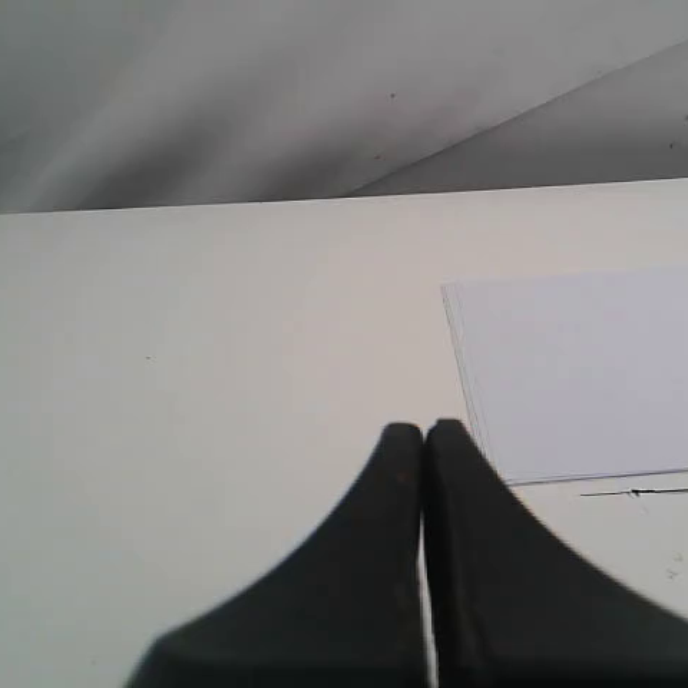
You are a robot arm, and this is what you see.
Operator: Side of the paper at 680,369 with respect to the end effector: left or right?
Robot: right
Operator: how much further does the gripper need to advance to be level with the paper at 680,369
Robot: 0.303 m
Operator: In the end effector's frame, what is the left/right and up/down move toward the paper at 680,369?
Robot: 0.163 m right; 0.117 m down
